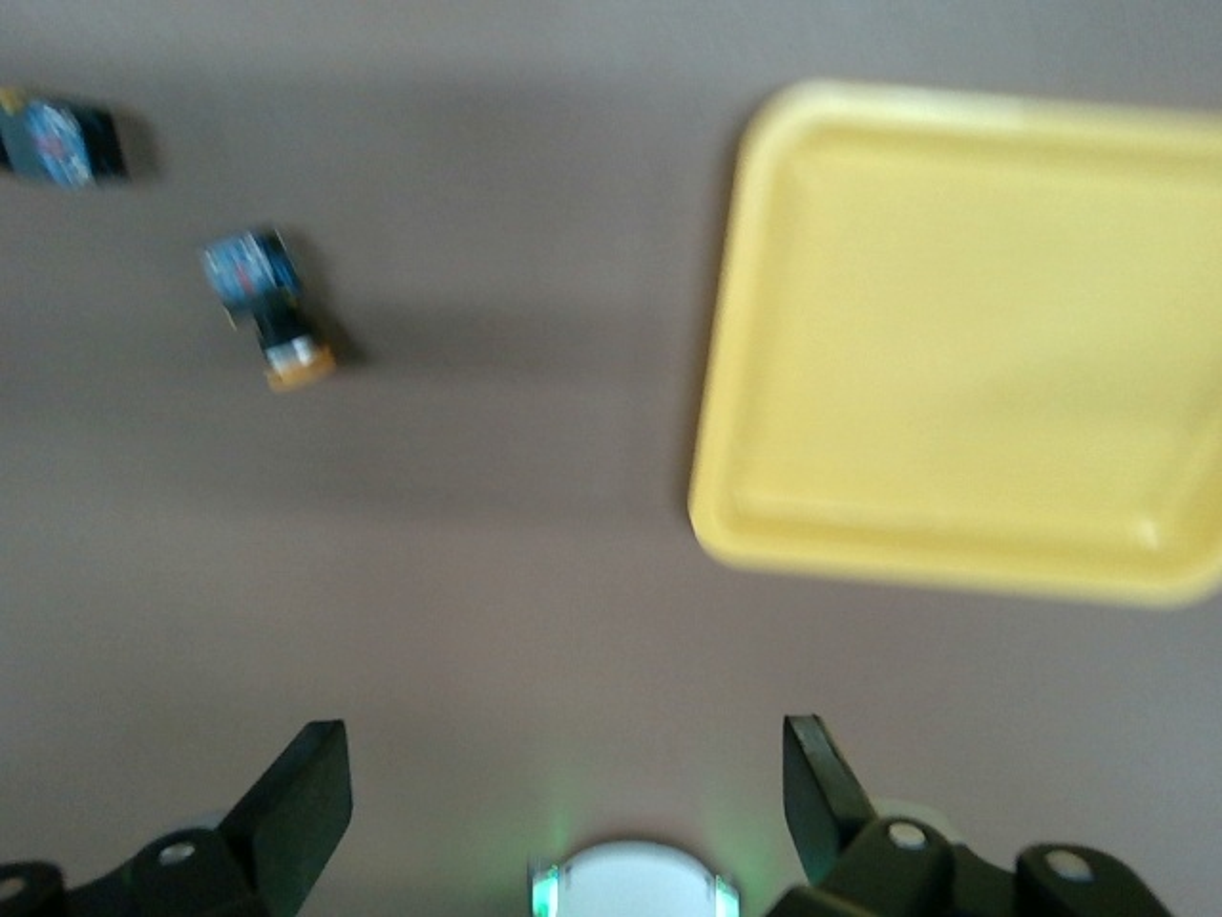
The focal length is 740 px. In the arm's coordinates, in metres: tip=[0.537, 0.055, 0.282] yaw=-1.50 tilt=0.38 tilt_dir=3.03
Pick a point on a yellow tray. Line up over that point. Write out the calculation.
Yellow tray: pixel (965, 383)
Where the gripper would land: (626, 327)
Error right in the image ≈ 0.194 m
Error up in the image ≈ -0.031 m
Image right, in the arm's axes = (cos(yaw), sin(yaw)) = (cos(-1.50), sin(-1.50)) = (0.071, -0.997)
Image up, in the arm's axes = (-sin(yaw), cos(yaw)) = (0.997, 0.071)
Move = error right × image right + error up × image up = 0.194 × (0.071, -0.997) + (-0.031) × (0.997, 0.071) = (-0.017, -0.196) m
Goal = tip + move = (0.537, 0.055) + (-0.017, -0.196) = (0.520, -0.141) m
Distance to move = √((-0.017)² + (-0.196)²) = 0.197 m
Lined up before the move (within 0.02 m)? 0.197 ≥ 0.02, so no
